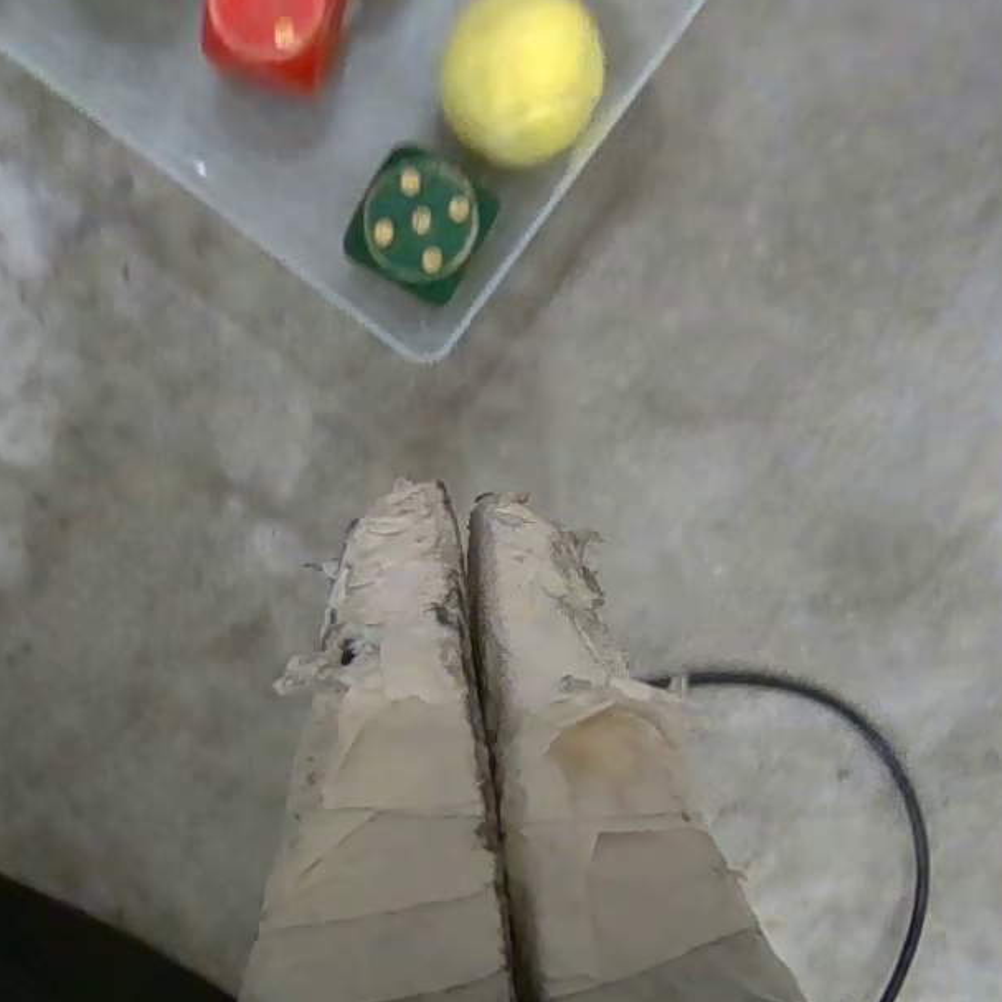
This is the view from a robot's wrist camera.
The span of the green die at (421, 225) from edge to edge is 1.9 inches.
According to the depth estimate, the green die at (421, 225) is 16.3 inches from the camera.
